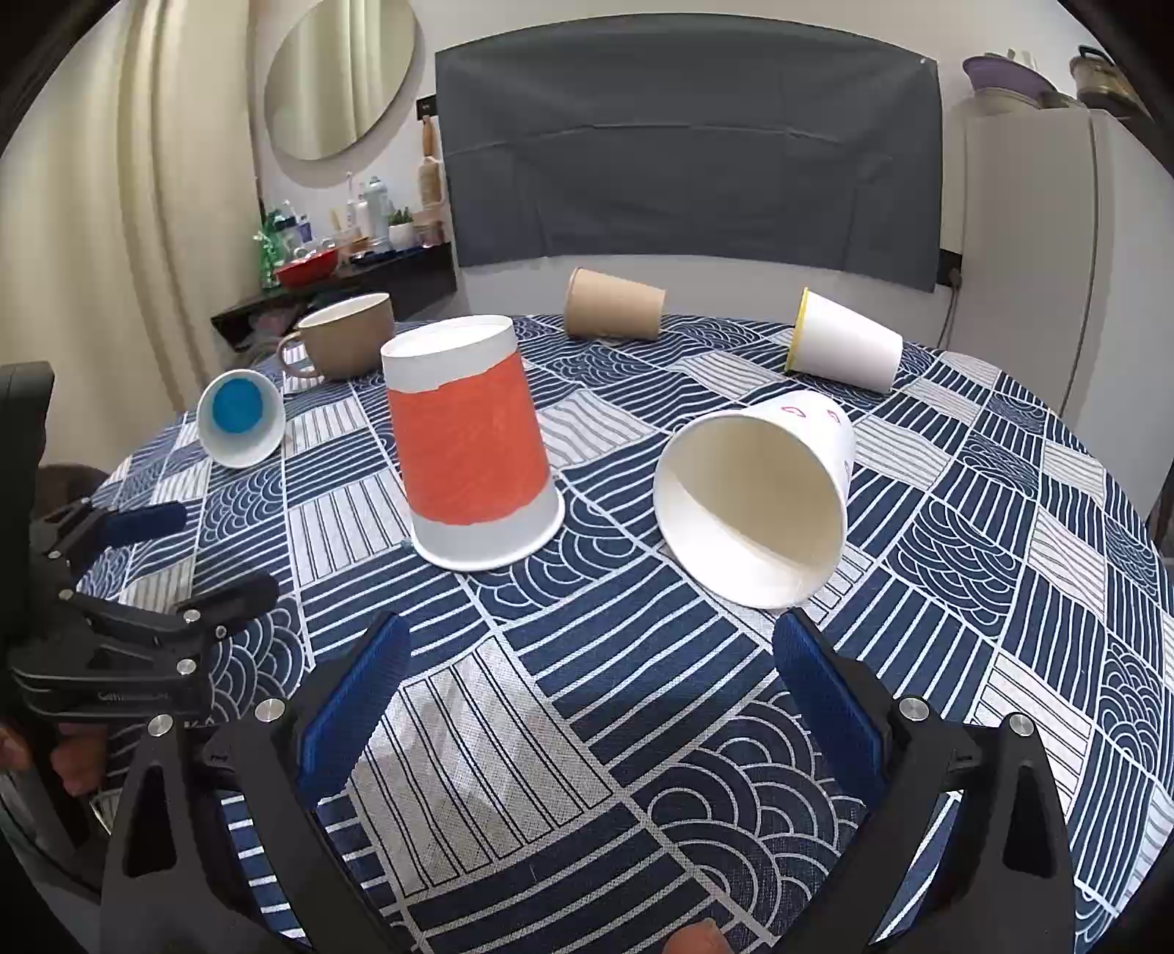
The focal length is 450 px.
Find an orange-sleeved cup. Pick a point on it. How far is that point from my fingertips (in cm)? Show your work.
Where the fingertips would meet: pixel (589, 613), depth ≈ 12.9 cm
Orange-sleeved cup: pixel (483, 498), depth ≈ 17.2 cm
Ahead = object depth - fingertip depth = 17.2 - 12.9 = 4.3 cm
Right of the fingertips ≈ -4.1 cm
Down from the fingertips ≈ -3.3 cm
Distance = √(ahead² + right² + down²) = √(4.3² + (-4.1)² + (-3.3)²) = 6.8 cm
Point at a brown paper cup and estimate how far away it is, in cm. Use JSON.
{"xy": [605, 306], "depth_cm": 38.5}
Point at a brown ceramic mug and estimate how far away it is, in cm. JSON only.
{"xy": [344, 336], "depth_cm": 36.2}
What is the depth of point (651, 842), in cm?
9.6
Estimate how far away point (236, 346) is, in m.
0.96
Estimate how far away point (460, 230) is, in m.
0.96
